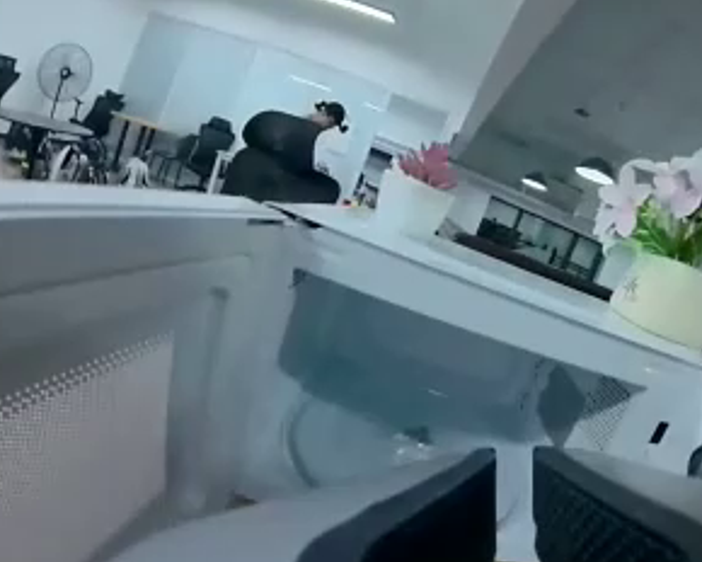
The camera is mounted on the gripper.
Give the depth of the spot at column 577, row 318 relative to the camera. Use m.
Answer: 0.21
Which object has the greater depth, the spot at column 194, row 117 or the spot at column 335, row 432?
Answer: spot at column 194, row 117
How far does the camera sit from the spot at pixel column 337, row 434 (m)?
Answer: 0.37
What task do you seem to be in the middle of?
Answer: Opening or closing a microwave door
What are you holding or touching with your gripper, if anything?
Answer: I can't see anything held between the gripper's fingers.
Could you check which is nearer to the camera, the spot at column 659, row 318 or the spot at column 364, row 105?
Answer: spot at column 659, row 318
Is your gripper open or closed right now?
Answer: Slightly open
